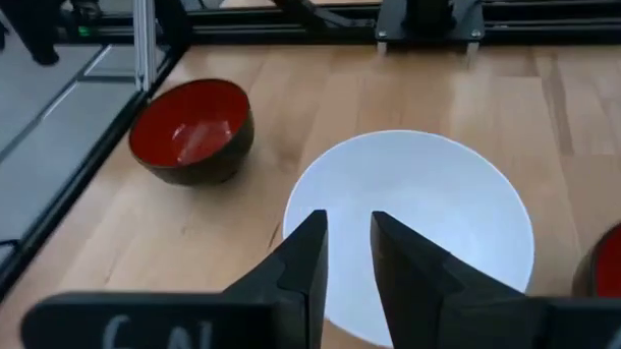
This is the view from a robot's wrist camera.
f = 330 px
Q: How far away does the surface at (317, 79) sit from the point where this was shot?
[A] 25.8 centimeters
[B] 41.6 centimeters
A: [B]
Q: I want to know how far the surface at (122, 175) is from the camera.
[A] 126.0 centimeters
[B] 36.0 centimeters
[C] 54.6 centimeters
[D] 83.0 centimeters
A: [B]
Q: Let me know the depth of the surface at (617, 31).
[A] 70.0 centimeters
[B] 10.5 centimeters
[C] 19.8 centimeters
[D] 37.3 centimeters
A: [D]
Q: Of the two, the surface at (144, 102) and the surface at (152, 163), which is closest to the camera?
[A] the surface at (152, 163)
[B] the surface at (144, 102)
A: [A]
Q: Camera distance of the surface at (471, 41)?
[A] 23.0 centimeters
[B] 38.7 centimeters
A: [B]
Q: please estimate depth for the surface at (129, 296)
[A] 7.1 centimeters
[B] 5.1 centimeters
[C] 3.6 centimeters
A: [C]
